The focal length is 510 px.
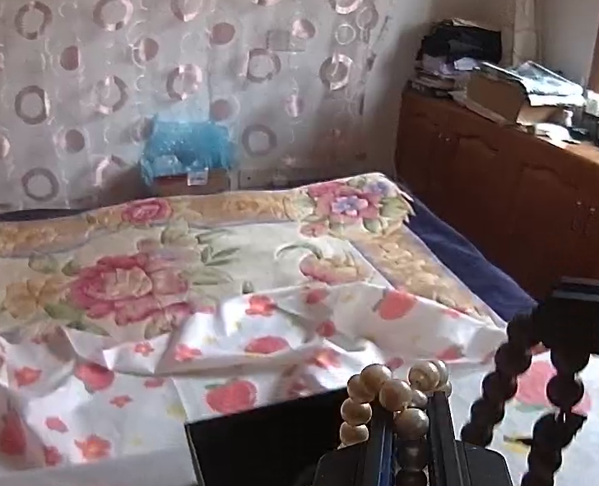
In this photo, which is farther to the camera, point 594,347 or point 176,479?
point 176,479

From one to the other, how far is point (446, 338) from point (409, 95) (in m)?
1.707

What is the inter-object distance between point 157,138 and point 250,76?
44.8 centimetres

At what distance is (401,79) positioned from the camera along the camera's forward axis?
7.259 ft

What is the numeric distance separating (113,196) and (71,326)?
1.190 metres

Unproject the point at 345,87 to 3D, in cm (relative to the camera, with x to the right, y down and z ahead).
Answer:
(18.1, -67.2, 211.8)

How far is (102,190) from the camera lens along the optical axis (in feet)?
6.458

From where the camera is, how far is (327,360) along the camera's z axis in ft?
2.433

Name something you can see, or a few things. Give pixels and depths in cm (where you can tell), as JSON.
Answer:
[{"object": "black jewelry box", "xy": [264, 451], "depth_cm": 30.7}, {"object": "bracelet", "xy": [499, 381]}, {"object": "pearl necklace", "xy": [392, 391]}]

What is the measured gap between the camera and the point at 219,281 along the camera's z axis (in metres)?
1.072

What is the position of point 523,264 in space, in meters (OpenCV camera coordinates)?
(0.781, 0.070, 1.651)

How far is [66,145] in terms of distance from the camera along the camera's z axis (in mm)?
1834

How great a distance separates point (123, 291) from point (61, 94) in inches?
44.46

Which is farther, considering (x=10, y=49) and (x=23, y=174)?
(x=23, y=174)

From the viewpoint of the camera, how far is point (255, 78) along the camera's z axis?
201.1 centimetres

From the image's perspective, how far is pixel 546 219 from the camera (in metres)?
1.529

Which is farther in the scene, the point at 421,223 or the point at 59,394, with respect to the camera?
the point at 421,223

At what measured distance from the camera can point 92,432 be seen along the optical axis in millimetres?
645
